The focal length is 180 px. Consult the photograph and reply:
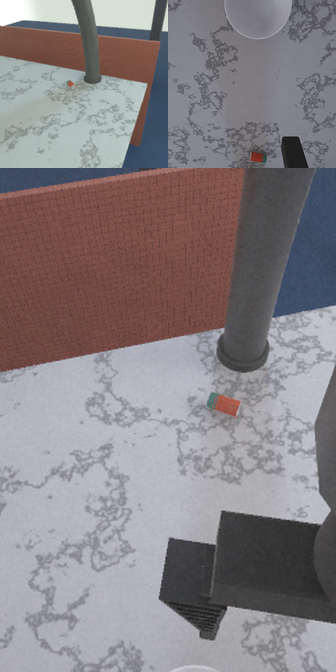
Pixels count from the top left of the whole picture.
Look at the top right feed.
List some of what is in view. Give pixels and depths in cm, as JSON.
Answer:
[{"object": "bowl", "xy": [258, 10], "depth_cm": 37.4}, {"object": "battery", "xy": [258, 157], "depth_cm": 54.4}]

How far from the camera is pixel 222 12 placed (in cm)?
38.0

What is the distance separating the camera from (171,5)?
373mm

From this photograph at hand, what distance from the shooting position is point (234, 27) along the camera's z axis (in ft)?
1.16

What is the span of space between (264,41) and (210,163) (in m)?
0.44

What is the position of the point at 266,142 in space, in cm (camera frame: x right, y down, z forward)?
(4.4, 18.0, 54.5)

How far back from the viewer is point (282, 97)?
47.4 cm

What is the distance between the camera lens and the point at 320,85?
45.8cm

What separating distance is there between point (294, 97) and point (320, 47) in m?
0.15

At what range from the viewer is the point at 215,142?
545 millimetres

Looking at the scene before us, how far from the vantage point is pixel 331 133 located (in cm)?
53.0

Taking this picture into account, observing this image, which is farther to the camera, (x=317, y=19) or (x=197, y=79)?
(x=197, y=79)

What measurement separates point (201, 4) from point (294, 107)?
34.3 centimetres

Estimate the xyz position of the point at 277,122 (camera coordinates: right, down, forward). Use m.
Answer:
(0.075, 0.112, 0.512)

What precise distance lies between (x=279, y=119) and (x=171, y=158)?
0.38 metres

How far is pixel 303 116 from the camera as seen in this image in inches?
19.77
